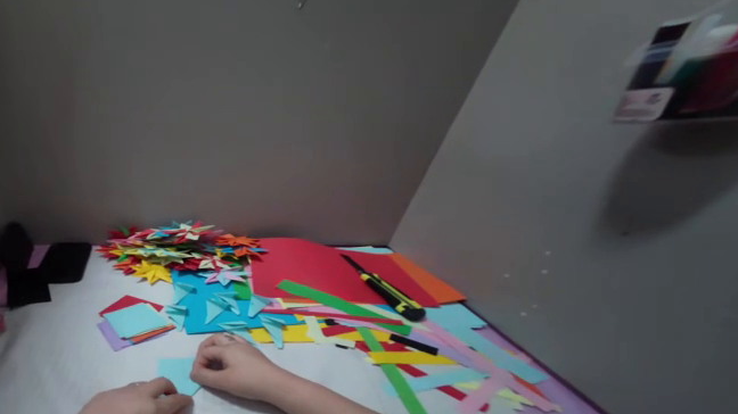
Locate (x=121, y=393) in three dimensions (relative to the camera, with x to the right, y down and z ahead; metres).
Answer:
(-0.201, 0.220, 0.237)

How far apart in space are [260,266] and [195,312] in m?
0.198

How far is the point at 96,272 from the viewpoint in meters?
0.493

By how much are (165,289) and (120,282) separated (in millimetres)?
82

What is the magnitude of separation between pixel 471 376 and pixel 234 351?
1.015 feet

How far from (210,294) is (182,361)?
6.66 inches

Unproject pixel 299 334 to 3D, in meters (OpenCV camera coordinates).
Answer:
(-0.074, 0.224, 0.476)

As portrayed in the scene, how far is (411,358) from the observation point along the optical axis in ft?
1.638

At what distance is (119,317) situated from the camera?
0.394 meters

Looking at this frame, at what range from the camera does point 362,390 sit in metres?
0.409

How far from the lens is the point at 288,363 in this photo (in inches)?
16.38

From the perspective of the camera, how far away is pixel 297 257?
696 millimetres

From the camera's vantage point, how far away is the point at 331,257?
734 millimetres

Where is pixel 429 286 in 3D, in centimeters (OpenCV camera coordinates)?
(10.5, 18.5, 71.6)

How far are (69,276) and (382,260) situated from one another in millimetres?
604

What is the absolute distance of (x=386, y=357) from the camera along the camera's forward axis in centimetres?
48.2

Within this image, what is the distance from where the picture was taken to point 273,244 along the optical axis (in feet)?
2.382

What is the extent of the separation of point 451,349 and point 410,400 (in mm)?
143
